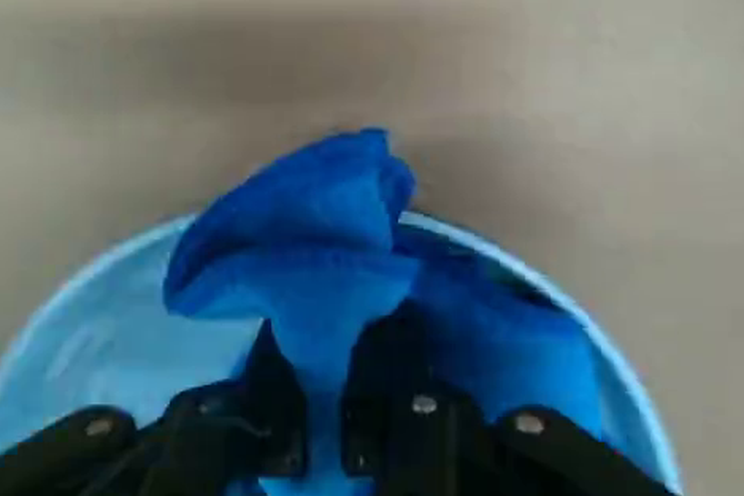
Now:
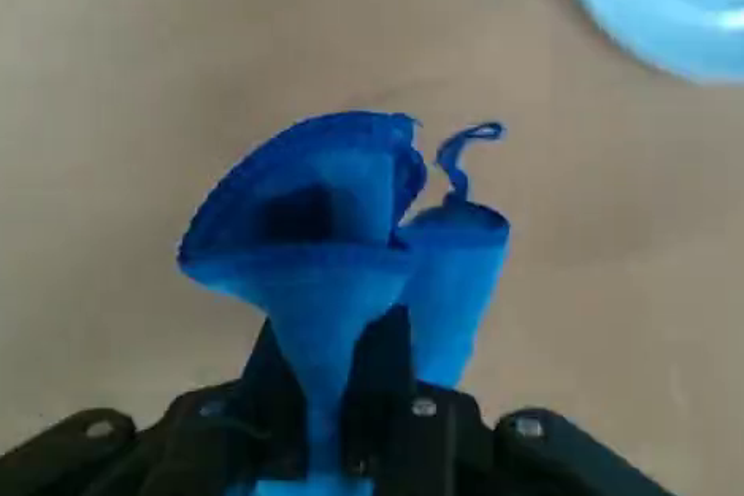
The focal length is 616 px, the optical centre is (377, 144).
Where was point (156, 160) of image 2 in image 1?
out of view
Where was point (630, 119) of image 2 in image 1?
out of view
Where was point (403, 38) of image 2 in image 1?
out of view
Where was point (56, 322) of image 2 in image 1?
out of view
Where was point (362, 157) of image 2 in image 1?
moved
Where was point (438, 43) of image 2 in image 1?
out of view
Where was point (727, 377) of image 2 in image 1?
out of view
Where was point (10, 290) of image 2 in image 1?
out of view
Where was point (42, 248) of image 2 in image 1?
out of view
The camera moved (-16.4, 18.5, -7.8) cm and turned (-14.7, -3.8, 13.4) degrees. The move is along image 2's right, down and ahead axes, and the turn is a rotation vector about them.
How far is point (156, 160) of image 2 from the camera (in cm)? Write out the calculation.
In image 1: out of view, so can't triangulate
Estimated depth ≈ 36.3 cm
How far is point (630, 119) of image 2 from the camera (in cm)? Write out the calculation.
In image 1: out of view, so can't triangulate
Estimated depth ≈ 33.8 cm
